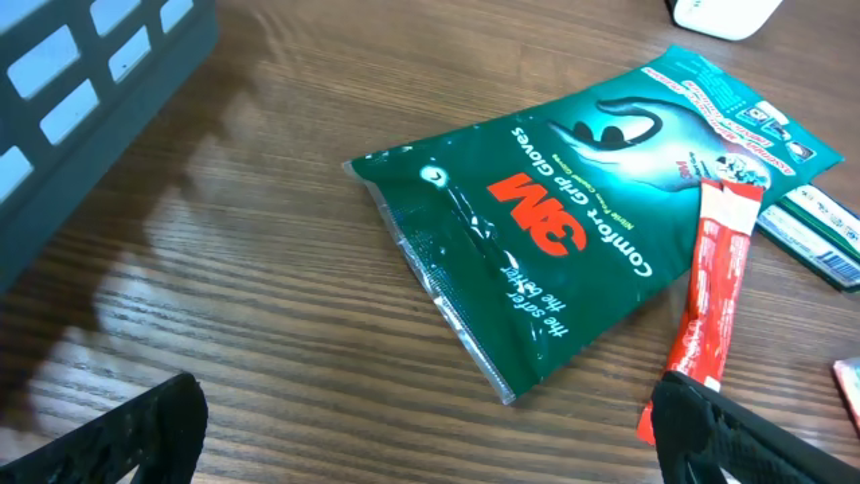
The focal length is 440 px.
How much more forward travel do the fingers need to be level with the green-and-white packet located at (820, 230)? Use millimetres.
Approximately 168 mm.

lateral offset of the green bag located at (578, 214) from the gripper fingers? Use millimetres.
Right: 78 mm.

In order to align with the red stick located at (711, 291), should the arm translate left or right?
Right.

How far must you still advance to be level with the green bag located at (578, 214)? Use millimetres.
Approximately 143 mm.

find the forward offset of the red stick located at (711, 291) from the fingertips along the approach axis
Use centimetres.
Approximately 11.1 cm.

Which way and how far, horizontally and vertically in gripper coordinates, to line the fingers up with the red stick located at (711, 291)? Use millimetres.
Right: 139 mm, then down: 43 mm.

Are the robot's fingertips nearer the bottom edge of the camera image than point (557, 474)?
No.

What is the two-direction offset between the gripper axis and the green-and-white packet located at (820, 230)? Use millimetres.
Right: 236 mm, then down: 36 mm.

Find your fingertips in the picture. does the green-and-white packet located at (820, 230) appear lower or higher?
Higher.

